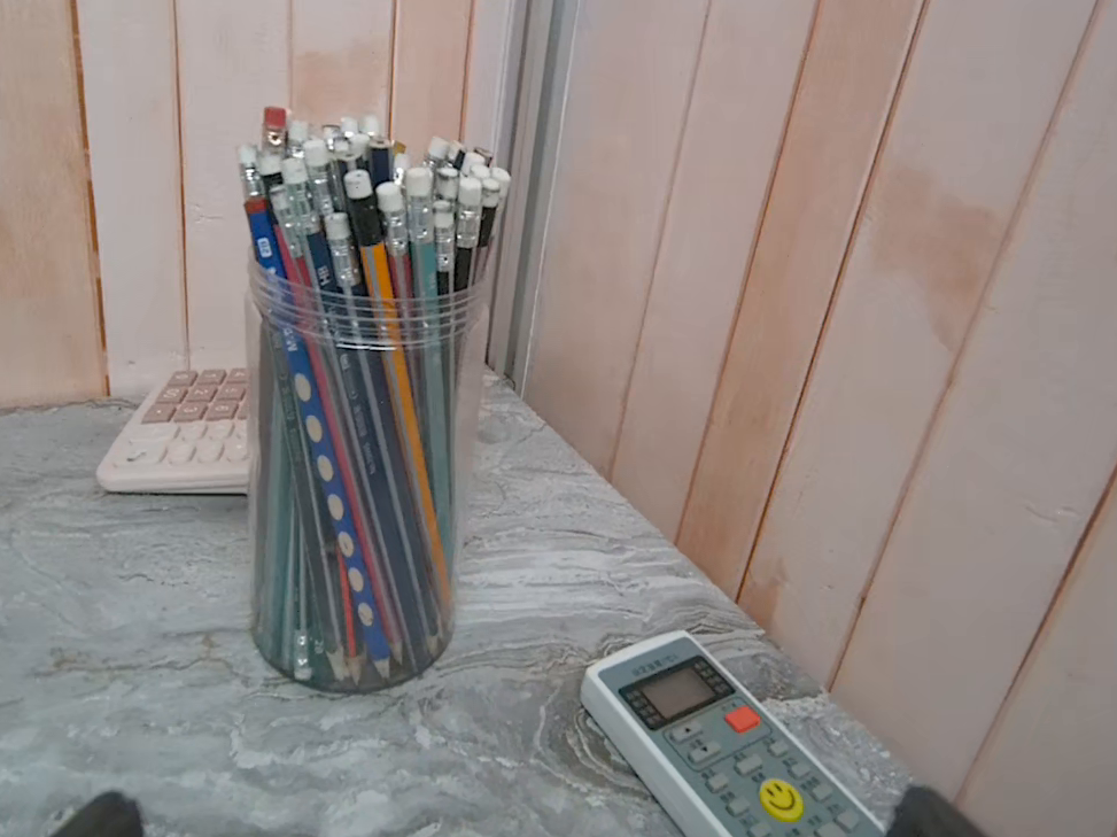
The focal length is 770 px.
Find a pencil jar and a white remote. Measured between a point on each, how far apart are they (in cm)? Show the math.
Pencil jar: pixel (367, 365), depth ~ 24.5 cm
White remote: pixel (781, 829), depth ~ 24.8 cm
Offset in the image plane ~ 19.3 cm
Depth offset = 24.8 - 24.5 = 0.3 cm
Distance = sqrt(offset in the image plane**2 + depth offset**2) = sqrt(19.3**2 + 0.3**2) = 19.3 cm
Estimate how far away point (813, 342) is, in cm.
39.1
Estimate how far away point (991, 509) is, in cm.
32.2
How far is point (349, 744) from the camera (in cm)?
27.4
